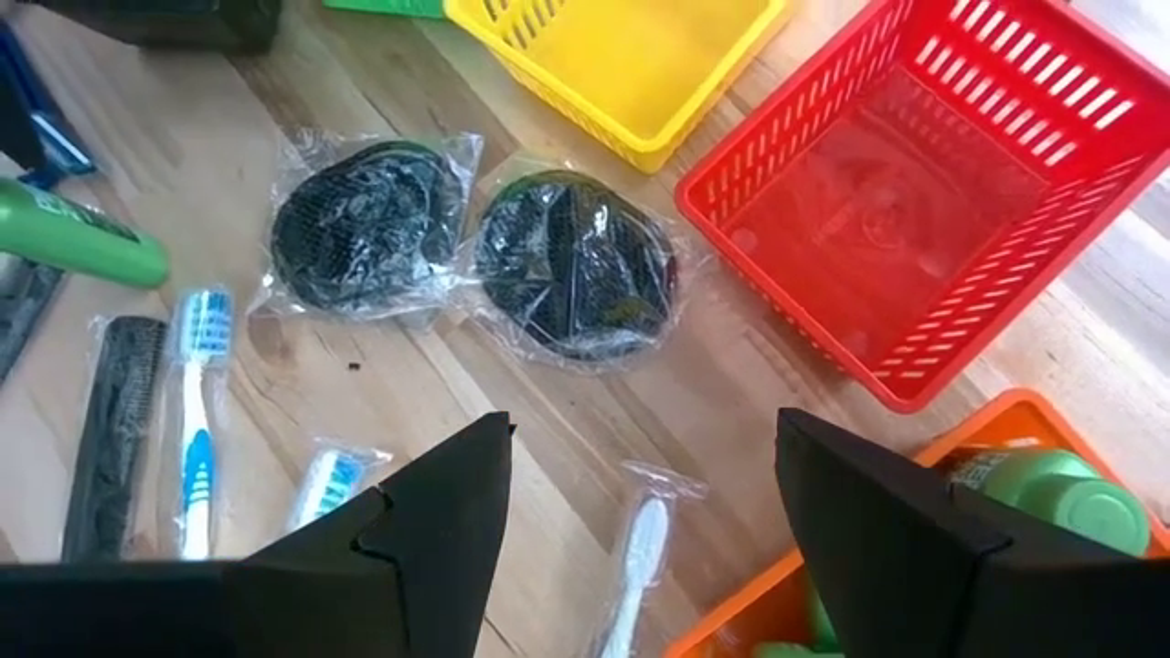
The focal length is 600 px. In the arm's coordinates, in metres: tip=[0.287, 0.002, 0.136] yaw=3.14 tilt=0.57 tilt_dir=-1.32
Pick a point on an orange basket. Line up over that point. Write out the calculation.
Orange basket: at (1026, 412)
Going straight down, the gripper lands at: (676, 440)
Gap right in the image ≈ 0.116 m
Gap up in the image ≈ 0.008 m
Image right, in the arm's axes = (cos(yaw), sin(yaw)) = (cos(3.14), sin(3.14)) = (-1.000, 0.002)
Image up, in the arm's axes = (-sin(yaw), cos(yaw)) = (-0.002, -1.000)
Move = gap right * image right + gap up * image up = 0.116 * (-1.000, 0.002) + 0.008 * (-0.002, -1.000) = (-0.116, -0.008) m
Goal = tip + move = (0.287, 0.002) + (-0.116, -0.008) = (0.171, -0.006) m
Length of the move = sqrt((-0.116)^2 + (-0.008)^2) = 0.116 m
Already lined up (within 0.02 m)? 0.116 >= 0.02, so no
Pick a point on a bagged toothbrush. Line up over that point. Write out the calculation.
Bagged toothbrush: at (664, 487)
Going straight down, the gripper lands at: (676, 440)
Gap right in the image ≈ -0.006 m
Gap up in the image ≈ -0.020 m
Image right, in the arm's axes = (cos(yaw), sin(yaw)) = (cos(3.14), sin(3.14)) = (-1.000, 0.002)
Image up, in the arm's axes = (-sin(yaw), cos(yaw)) = (-0.002, -1.000)
Move = gap right * image right + gap up * image up = -0.006 * (-1.000, 0.002) + (-0.020) * (-0.002, -1.000) = (0.006, 0.020) m
Goal = tip + move = (0.287, 0.002) + (0.006, 0.020) = (0.293, 0.022) m
Length of the move = sqrt(0.006^2 + 0.020^2) = 0.021 m
Already lined up (within 0.02 m)? 0.021 >= 0.02, so no
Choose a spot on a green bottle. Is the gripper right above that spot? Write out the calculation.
Green bottle: at (55, 231)
Going straight down, the gripper lands at: (676, 440)
Gap right in the image ≈ -0.249 m
Gap up in the image ≈ 0.085 m
Image right, in the arm's axes = (cos(yaw), sin(yaw)) = (cos(3.14), sin(3.14)) = (-1.000, 0.002)
Image up, in the arm's axes = (-sin(yaw), cos(yaw)) = (-0.002, -1.000)
Move = gap right * image right + gap up * image up = -0.249 * (-1.000, 0.002) + 0.085 * (-0.002, -1.000) = (0.249, -0.085) m
Goal = tip + move = (0.287, 0.002) + (0.249, -0.085) = (0.536, -0.083) m
Length of the move = sqrt(0.249^2 + (-0.085)^2) = 0.263 m
Lined up (within 0.02 m)? 0.263 >= 0.02, so no
